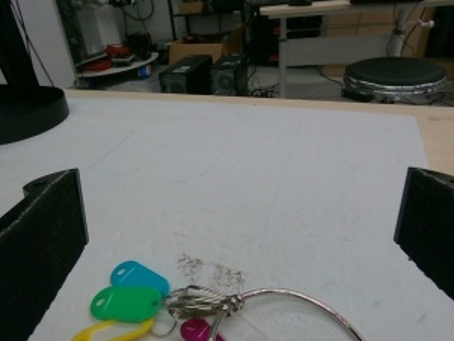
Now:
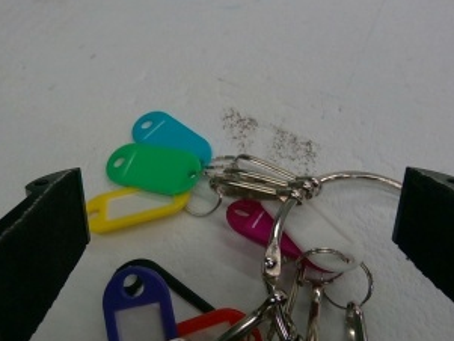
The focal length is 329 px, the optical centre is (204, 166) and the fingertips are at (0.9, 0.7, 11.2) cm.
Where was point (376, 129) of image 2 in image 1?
[284, 257]
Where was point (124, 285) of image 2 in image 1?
out of view
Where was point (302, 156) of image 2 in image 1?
[234, 282]
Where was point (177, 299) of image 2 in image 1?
out of view
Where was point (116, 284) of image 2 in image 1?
out of view
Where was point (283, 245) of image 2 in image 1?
out of view
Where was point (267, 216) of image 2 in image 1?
[209, 327]
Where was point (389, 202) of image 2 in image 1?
[297, 309]
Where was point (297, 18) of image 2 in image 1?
[228, 186]
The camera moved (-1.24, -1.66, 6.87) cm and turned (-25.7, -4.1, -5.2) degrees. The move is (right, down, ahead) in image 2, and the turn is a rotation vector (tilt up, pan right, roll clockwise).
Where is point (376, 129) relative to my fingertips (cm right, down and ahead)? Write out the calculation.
Match in image 1: (284, 257)
Lens distortion: small
Without the rotation = (284, 257) rotated by (25.7, 4.1, 5.2) degrees = (305, 115)
Shift in x = 305 − 376 = -71 px
Pixels from centre = 305 − 204 = 101 px
Depth = (focal length × move right − pixels from centre × move ahead) ÷ shift = (329 × (-1.24) − 101 × 6.87) ÷ (-71) = (-407.96 − 693.87) ÷ (-71) = -1101.83 ÷ (-71) = 15.5 cm
Right of the camera = (x − centre x) × depth ÷ focal length = (376 − 204) × 15.5 ÷ 329 = 8.1 cm
Down from the camera = (y − centre y) × depth ÷ focal length = (129 − 166) × 15.5 ÷ 329 = -1.7 cm
Offset = (right, down, depth) − fingertips = (8.1, -1.7, 15.5) − (0.9, 0.7, 11.2) = (7.2, -2.4, 4.3) cm
If I closed now, would that point be between the fingertips? no
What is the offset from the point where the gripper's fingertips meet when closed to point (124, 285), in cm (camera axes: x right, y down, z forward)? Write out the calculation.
Match in image 1: out of view, so can't triangulate
Depth by eye ≈ 12.1 cm
Right of the camera = (x − centre x) × depth ÷ focal length = (124 − 204) × 12.1 ÷ 329 = -2.9 cm
Down from the camera = (y − centre y) × depth ÷ focal length = (285 − 166) × 12.1 ÷ 329 = 4.4 cm
Offset = (right, down, depth) − fingertips = (-2.9, 4.4, 12.1) − (0.9, 0.7, 11.2) = (-3.8, 3.7, 0.9) cm
If I closed now, would that point be between the fingertips? no
